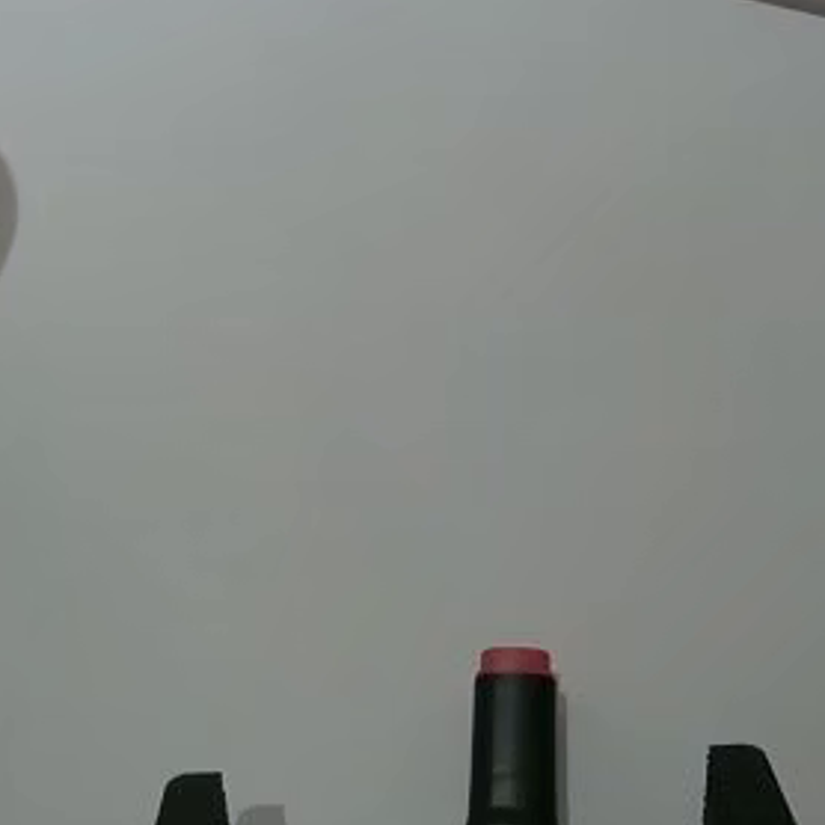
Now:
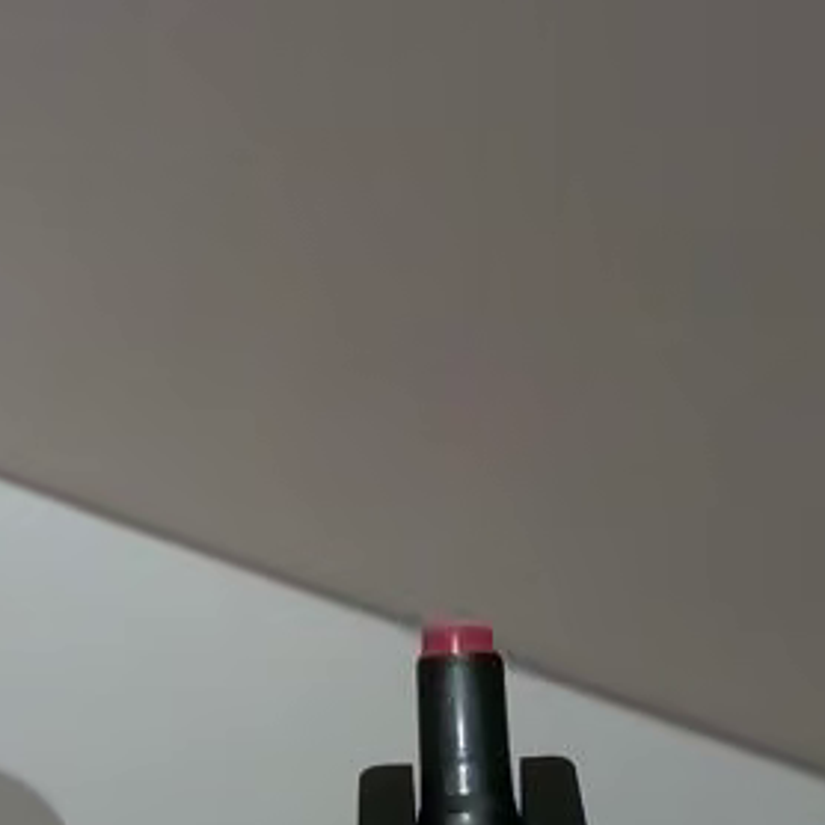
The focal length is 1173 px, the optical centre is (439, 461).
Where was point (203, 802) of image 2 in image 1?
[148, 116]
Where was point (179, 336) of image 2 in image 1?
out of view
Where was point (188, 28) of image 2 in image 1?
out of view
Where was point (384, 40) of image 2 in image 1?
out of view
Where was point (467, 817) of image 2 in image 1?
moved
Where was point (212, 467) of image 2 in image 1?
out of view
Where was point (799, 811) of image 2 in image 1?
out of view
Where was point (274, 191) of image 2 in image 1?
out of view
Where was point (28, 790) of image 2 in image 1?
out of view
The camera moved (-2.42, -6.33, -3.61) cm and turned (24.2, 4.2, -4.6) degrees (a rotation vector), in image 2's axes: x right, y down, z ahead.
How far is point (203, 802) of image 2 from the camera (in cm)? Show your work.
Match in image 1: (148, 116)
Lens distortion: small
Corrected for the turn = (148, 116) rotated by (-24.2, -4.2, 4.6) degrees = (75, 594)
Disparity in y = 594 - 802 = -208 px
Pixels from centre = 594 - 461 = 133 px
Depth = (focal length × move down - pixels from centre × move ahead) / disparity = (1173 × (-6.33) - 133 × (-3.61)) / (-208) = (-7425.09 - (-480.13)) / (-208) = -6944.96 / (-208) = 33.4 cm
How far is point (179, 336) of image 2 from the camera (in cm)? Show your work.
Match in image 1: out of view, so can't triangulate
Depth ≈ 35.5 cm
